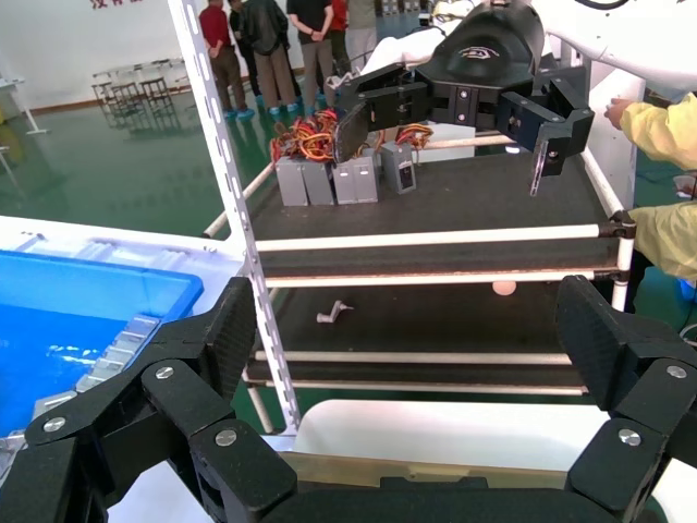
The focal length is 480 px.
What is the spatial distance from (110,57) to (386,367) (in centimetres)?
559.5

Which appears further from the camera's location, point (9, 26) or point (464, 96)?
point (9, 26)

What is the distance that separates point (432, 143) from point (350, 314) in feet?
2.189

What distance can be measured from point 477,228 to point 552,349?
0.452m

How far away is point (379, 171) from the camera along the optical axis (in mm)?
1535

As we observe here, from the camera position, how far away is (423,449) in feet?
2.343

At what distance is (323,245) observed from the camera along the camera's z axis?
3.928 ft

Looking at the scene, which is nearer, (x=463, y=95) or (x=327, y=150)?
(x=463, y=95)

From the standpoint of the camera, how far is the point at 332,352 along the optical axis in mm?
1474

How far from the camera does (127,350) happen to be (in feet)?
1.647

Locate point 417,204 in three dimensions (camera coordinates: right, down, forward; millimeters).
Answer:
(209, -171, 1415)

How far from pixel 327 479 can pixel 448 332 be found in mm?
904

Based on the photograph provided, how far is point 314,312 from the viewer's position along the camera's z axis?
1.662 metres

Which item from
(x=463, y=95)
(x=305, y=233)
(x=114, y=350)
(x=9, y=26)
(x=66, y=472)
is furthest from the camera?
(x=9, y=26)

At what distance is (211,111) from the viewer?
601 mm

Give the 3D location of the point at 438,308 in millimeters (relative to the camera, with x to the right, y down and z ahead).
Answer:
(306, 161, 1589)

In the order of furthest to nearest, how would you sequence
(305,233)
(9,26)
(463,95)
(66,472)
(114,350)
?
1. (9,26)
2. (305,233)
3. (114,350)
4. (463,95)
5. (66,472)

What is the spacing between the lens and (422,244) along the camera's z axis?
3.879 feet

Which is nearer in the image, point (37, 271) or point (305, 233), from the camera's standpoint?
point (37, 271)

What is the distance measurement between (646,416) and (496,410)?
724 millimetres

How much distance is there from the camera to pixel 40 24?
17.488 ft

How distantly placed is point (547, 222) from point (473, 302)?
477mm

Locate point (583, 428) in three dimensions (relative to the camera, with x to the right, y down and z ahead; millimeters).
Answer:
(362, 258, 704)
